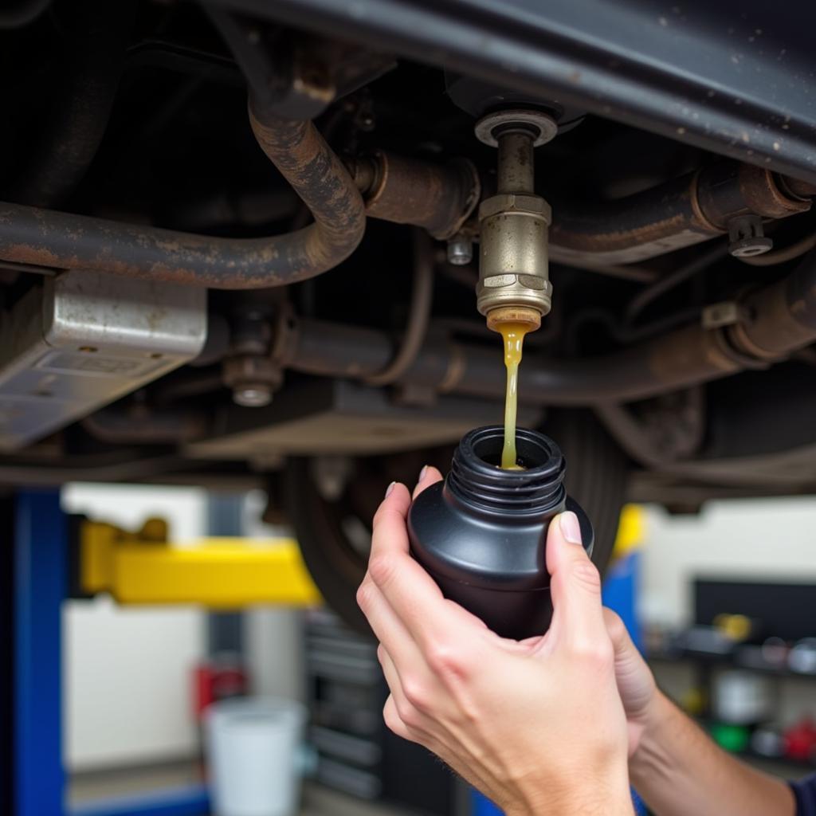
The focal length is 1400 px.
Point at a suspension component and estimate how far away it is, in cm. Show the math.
Position in the image: (515, 222)
Opposite edges: (513, 318), (516, 111)
Size in pixels = √((516 − 513)² + (318 − 111)²) = 207 px
Real size ≈ 13.6 cm
Depth = focal length × real size / size in pixels = 1400 × 13.6 / 207 = 92.0 cm
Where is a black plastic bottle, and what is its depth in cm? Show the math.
Position in the image: (495, 530)
Opposite edges: (493, 629), (498, 425)
Size in pixels = √((498 − 493)² + (629 − 425)²) = 204 px
Real size ≈ 13.5 cm
Depth = focal length × real size / size in pixels = 1400 × 13.5 / 204 = 92.6 cm
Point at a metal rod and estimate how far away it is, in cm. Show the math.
Position in the image: (515, 162)
Opposite edges: (515, 131), (516, 192)
Size in pixels = √((516 − 515)² + (192 − 131)²) = 61 px
Real size ≈ 4.0 cm
Depth = focal length × real size / size in pixels = 1400 × 4.0 / 61 = 91.8 cm
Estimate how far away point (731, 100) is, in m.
0.844
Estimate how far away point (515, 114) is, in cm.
90.0
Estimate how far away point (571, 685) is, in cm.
89.3
